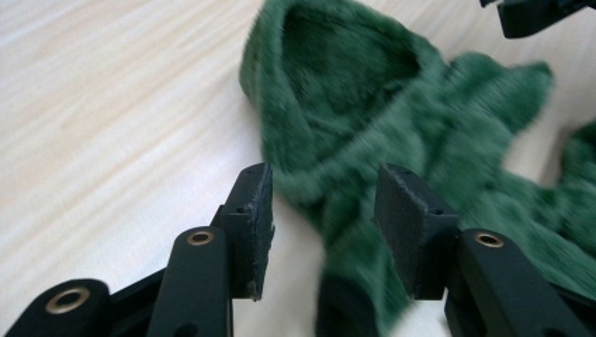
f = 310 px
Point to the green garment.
392,132
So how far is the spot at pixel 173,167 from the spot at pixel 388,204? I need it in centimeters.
14.0 cm.
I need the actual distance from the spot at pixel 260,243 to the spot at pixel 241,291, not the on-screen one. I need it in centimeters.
1.3 cm.
